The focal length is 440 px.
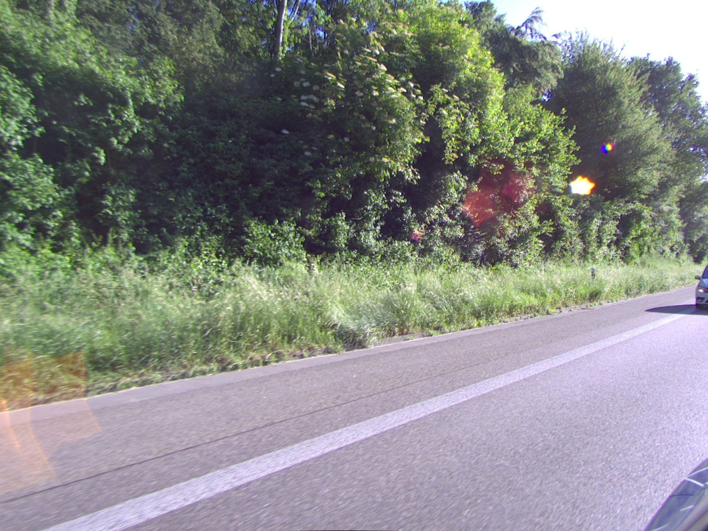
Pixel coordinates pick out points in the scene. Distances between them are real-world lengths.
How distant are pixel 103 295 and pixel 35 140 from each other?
3.82 meters

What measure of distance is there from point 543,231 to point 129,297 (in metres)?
22.8

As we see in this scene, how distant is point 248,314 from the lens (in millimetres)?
6798

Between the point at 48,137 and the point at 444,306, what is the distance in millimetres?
9366

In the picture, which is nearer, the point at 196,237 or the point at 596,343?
the point at 596,343

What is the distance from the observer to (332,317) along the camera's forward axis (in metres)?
8.00

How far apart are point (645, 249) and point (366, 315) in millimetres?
42405

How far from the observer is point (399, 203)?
15807 millimetres

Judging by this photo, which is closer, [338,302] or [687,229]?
[338,302]

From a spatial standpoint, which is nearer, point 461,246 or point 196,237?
point 196,237

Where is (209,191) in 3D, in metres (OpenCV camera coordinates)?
(-3.63, -1.78, 10.91)

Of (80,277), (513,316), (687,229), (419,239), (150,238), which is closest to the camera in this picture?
(80,277)

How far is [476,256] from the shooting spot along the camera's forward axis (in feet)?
65.0

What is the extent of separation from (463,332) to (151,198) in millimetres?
7435

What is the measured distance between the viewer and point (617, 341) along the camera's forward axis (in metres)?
8.63

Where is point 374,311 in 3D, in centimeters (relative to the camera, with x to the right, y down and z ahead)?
(42, 91, 903)

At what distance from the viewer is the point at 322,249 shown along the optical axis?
1360cm

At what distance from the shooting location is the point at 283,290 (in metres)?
8.47

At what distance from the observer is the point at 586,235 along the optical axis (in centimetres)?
2805

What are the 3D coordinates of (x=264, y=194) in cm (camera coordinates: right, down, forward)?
(-265, -202, 1295)

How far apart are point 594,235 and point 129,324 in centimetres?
2912

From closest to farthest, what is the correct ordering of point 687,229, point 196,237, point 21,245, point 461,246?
point 21,245, point 196,237, point 461,246, point 687,229

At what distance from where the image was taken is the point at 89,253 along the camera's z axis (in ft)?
28.2
